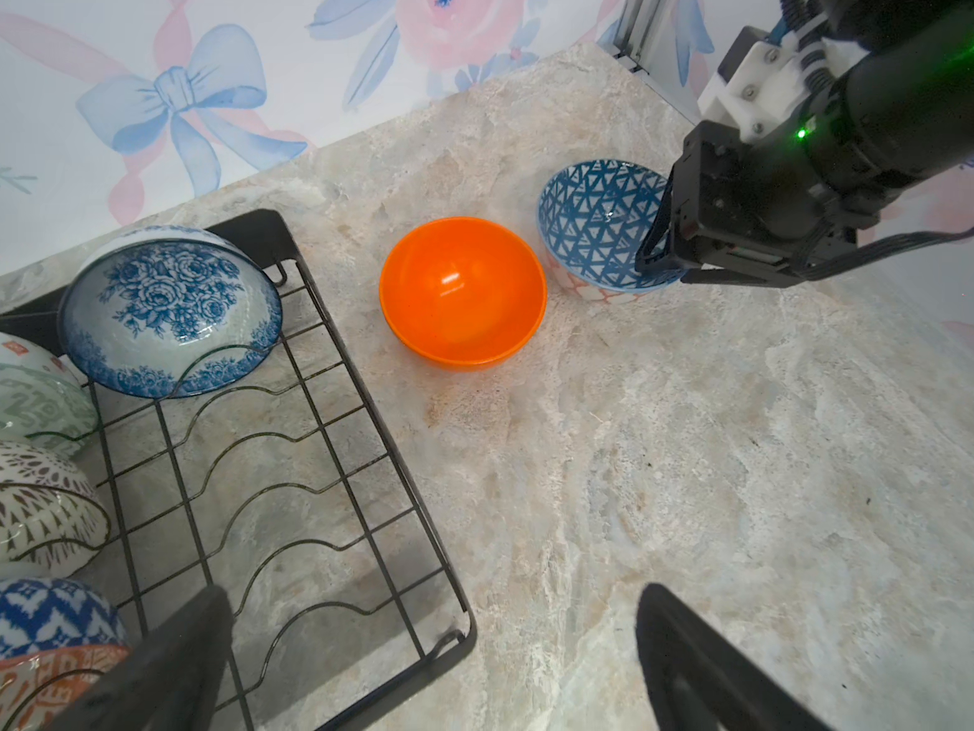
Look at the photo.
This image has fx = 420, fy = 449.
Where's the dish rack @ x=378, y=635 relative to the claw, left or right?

left

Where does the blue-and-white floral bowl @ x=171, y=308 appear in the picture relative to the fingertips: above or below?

above

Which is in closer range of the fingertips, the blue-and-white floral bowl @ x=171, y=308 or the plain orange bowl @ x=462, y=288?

plain orange bowl

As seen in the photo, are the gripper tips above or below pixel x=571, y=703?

above

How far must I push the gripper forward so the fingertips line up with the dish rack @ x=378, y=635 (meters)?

0.094

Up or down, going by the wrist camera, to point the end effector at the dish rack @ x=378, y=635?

down

